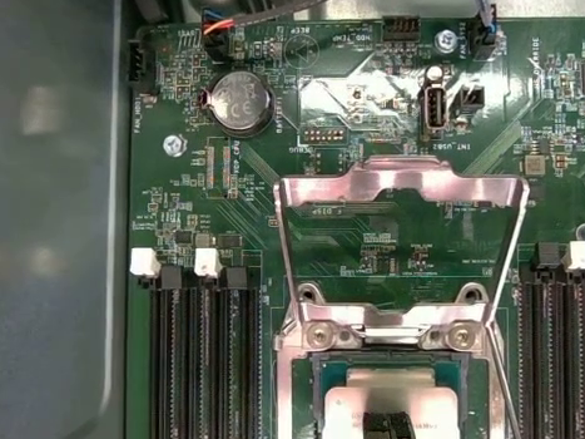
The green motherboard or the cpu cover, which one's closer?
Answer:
cpu cover
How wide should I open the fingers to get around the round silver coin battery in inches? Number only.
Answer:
0.8
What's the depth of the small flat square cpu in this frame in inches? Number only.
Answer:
6.3
